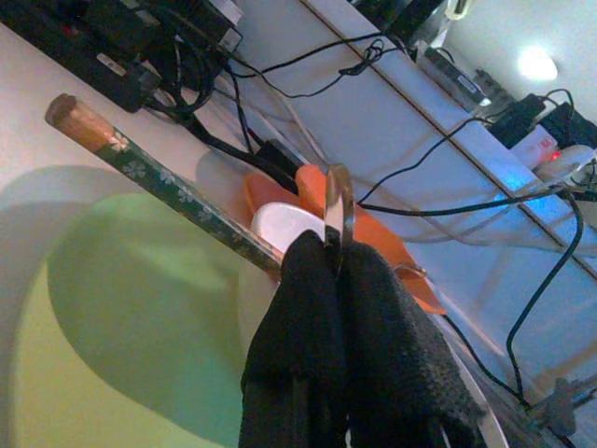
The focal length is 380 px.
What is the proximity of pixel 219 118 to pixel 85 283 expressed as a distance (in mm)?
405

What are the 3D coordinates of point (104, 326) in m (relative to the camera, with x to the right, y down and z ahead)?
(-0.083, 0.042, 0.157)

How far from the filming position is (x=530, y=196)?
488 mm

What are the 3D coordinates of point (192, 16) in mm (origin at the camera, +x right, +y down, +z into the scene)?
(-140, -269, 477)

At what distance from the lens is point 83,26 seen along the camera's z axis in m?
0.318

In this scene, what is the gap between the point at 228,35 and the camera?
516 mm

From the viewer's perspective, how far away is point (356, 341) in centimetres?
6.5

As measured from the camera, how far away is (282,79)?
1.842ft

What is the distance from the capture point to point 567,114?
0.539 m

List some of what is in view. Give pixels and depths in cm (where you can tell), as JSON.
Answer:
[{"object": "green flower-patterned chopstick", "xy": [158, 183], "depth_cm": 10.3}, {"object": "thin metal handle", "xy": [338, 209]}]

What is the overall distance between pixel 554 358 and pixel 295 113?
20.53 inches

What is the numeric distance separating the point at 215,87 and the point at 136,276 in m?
0.442

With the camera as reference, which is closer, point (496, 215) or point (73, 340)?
point (73, 340)

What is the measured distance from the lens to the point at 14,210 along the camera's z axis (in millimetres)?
178

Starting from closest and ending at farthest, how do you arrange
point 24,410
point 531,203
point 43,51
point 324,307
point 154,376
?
point 324,307
point 24,410
point 154,376
point 43,51
point 531,203

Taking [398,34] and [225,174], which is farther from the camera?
[398,34]

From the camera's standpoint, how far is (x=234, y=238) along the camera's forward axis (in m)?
0.122

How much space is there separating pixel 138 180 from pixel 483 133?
50.7 cm
